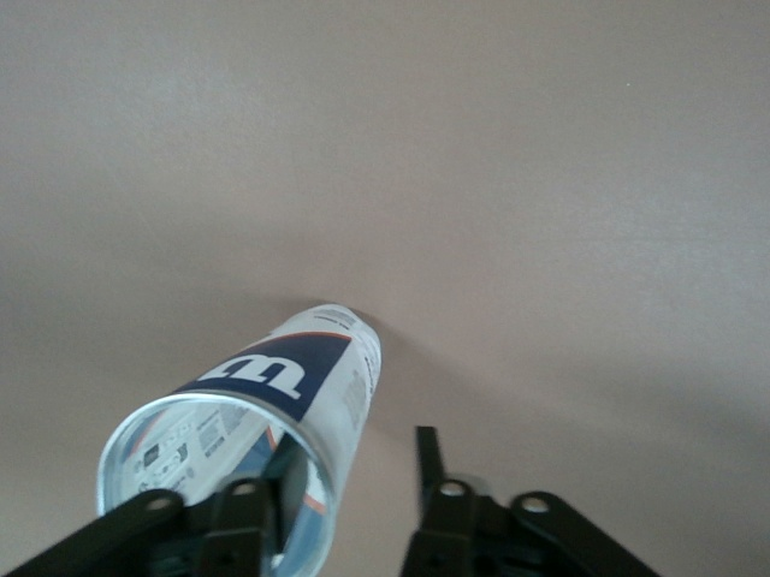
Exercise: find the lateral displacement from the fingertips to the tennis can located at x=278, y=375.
left 2.9 cm
